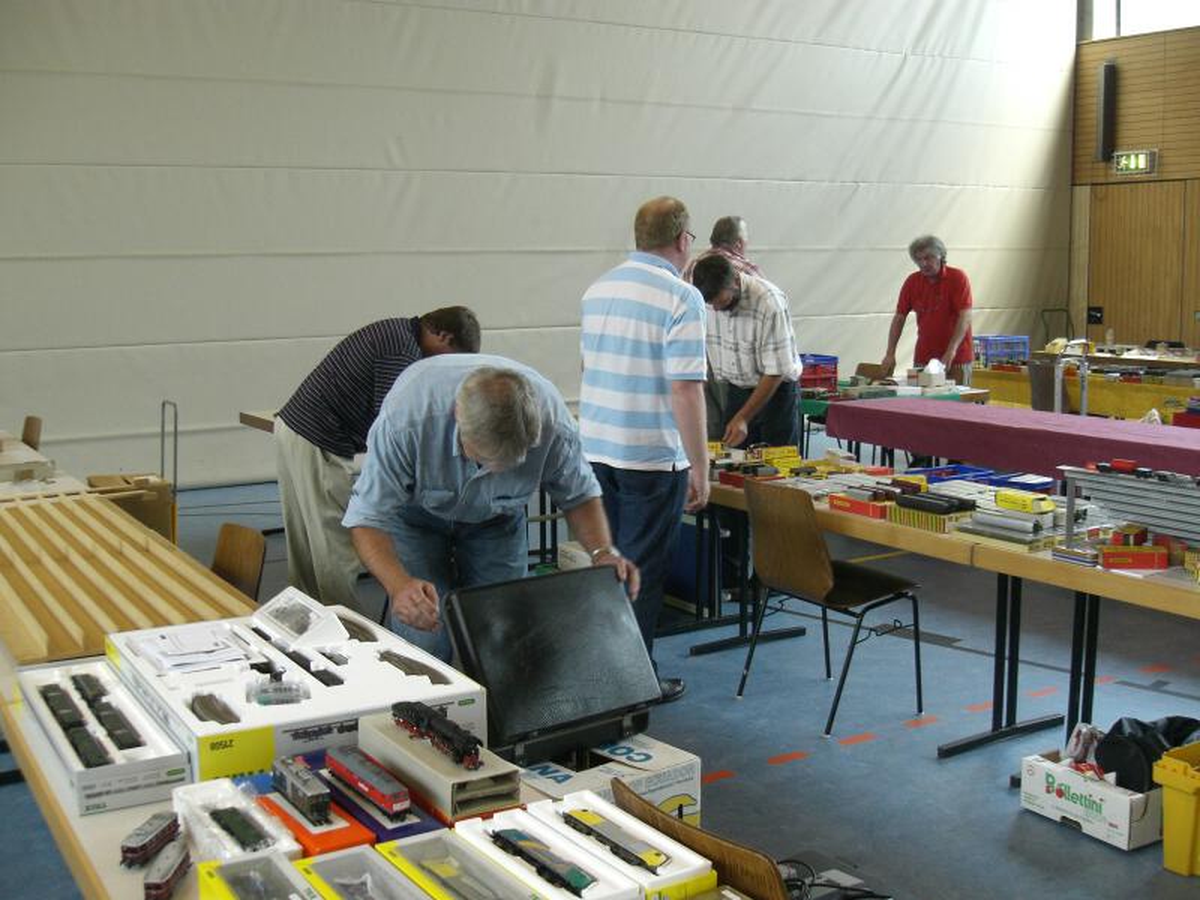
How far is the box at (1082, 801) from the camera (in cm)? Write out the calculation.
Opposite edges: (1020, 776), (1162, 827)
Actual span ≈ 42.1 cm
Span in the image = √((1162 − 1020)² + (827 − 776)²) = 151 px
Focal length ≈ 1320 px
Depth = focal length × actual span ÷ span in the image = 1320 × 42.1 ÷ 151 = 368.0 cm
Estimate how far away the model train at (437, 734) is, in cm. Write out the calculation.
Opposite edges: (392, 705), (482, 760)
Actual span ≈ 15.8 cm
Span in the image = √((482 − 392)² + (760 − 705)²) = 105 px
Depth = focal length × actual span ÷ span in the image = 1320 × 15.8 ÷ 105 = 198.6 cm
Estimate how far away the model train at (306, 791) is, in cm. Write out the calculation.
Opposite edges: (276, 762), (330, 820)
Actual span ≈ 11.1 cm
Span in the image = √((330 − 276)² + (820 − 762)²) = 79 px
Depth = focal length × actual span ÷ span in the image = 1320 × 11.1 ÷ 79 = 185.5 cm
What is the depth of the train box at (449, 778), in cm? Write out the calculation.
Opposite edges: (357, 743), (521, 804)
Actual span ≈ 26.1 cm
Span in the image = √((521 − 357)² + (804 − 743)²) = 175 px
Depth = focal length × actual span ÷ span in the image = 1320 × 26.1 ÷ 175 = 196.9 cm
